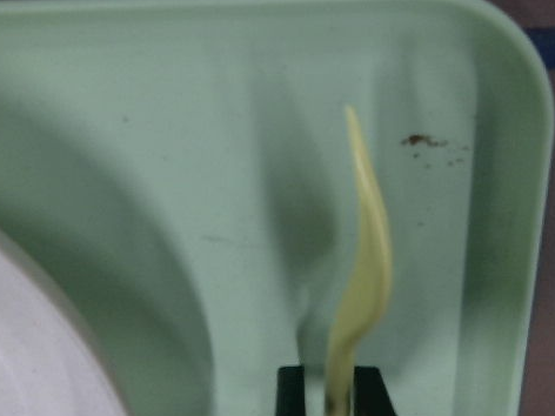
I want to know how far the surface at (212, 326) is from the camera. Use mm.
157 millimeters

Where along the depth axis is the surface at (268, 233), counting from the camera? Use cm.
14.8 centimeters

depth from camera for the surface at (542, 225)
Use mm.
148 millimeters

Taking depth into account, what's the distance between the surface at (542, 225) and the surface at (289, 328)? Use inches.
3.0 inches

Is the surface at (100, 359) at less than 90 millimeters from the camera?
no

